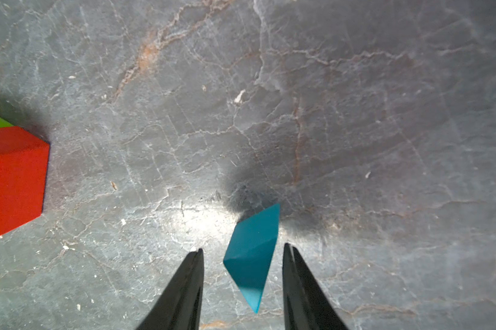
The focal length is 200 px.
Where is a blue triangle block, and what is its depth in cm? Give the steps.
Pixel: (250, 273)
Endpoints: (227, 247), (271, 259)
Size in the image = √((271 - 227)² + (259 - 247)²) = 46 px
Physical size ≈ 2.2 cm
Depth = focal length · physical size / size in the image = 200 · 2.2 / 46 = 9.6 cm
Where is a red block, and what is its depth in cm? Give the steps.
Pixel: (2, 156)
Endpoints: (2, 127), (3, 233)
Size in the image = √((3 - 2)² + (233 - 127)²) = 106 px
Physical size ≈ 6.7 cm
Depth = focal length · physical size / size in the image = 200 · 6.7 / 106 = 12.6 cm
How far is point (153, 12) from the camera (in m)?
0.108
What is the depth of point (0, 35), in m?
0.132
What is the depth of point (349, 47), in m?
0.092
